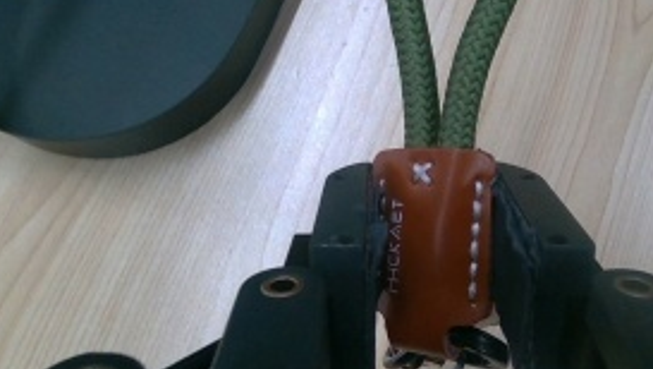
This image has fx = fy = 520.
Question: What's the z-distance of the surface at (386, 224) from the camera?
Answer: ~3.8 inches

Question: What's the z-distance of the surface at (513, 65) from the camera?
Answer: ~9.5 inches

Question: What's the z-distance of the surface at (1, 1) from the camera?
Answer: ~10.7 inches

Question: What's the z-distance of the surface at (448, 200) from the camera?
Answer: ~3.6 inches

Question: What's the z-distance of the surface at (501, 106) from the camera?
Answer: ~9.4 inches

